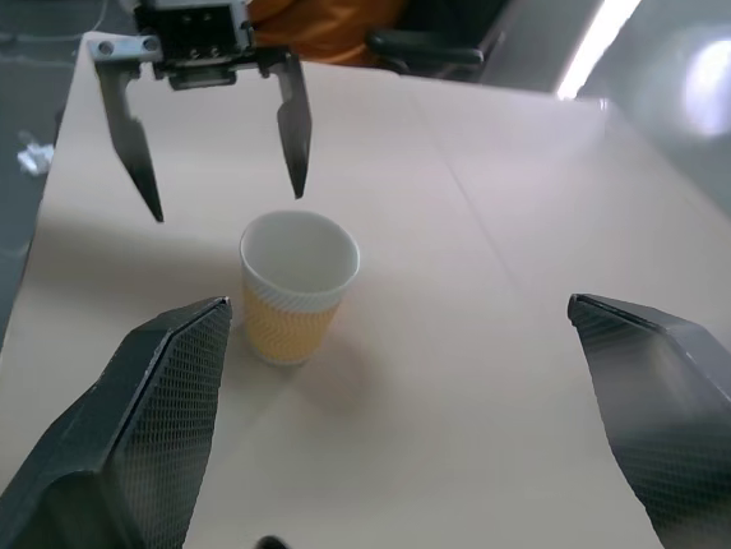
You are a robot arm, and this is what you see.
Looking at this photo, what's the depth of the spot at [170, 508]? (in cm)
7.1
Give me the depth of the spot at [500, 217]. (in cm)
55.2
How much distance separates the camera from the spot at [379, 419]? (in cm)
34.3
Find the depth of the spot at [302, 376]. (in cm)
34.8
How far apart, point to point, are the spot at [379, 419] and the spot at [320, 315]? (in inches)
3.4
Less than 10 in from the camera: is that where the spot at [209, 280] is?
no
